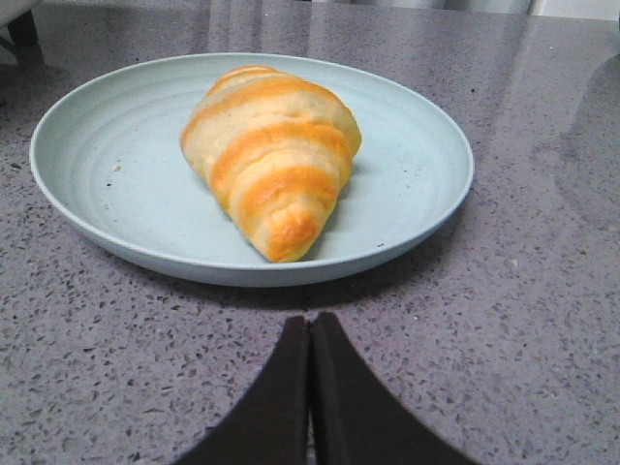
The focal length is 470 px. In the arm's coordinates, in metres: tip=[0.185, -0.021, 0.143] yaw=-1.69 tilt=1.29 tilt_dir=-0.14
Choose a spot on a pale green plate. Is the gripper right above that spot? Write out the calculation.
Pale green plate: at (407, 203)
Where the gripper would land: (309, 435)
Error right in the image ≈ 0.050 m
Error up in the image ≈ 0.116 m
Image right, in the arm's axes = (cos(yaw), sin(yaw)) = (cos(-1.69), sin(-1.69)) = (-0.119, -0.993)
Image up, in the arm's axes = (-sin(yaw), cos(yaw)) = (0.993, -0.119)
Move = error right · image right + error up · image up = 0.050 · (-0.119, -0.993) + 0.116 · (0.993, -0.119) = (0.109, -0.063) m
Target = tip + move = (0.185, -0.021) + (0.109, -0.063) = (0.294, -0.084) m
Length of the move = √(0.109² + (-0.063)²) = 0.126 m
Lined up (within 0.02 m)? 0.126 ≥ 0.02, so no
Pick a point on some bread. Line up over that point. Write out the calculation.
Bread: at (271, 160)
Where the gripper would land: (309, 435)
Error right in the image ≈ -0.015 m
Error up in the image ≈ 0.094 m
Image right, in the arm's axes = (cos(yaw), sin(yaw)) = (cos(-1.69), sin(-1.69)) = (-0.119, -0.993)
Image up, in the arm's axes = (-sin(yaw), cos(yaw)) = (0.993, -0.119)
Move = error right · image right + error up · image up = -0.015 · (-0.119, -0.993) + 0.094 · (0.993, -0.119) = (0.095, 0.004) m
Target = tip + move = (0.185, -0.021) + (0.095, 0.004) = (0.280, -0.017) m
Length of the move = √(0.095² + 0.004²) = 0.095 m
Lined up already (within 0.02 m)? 0.095 ≥ 0.02, so no
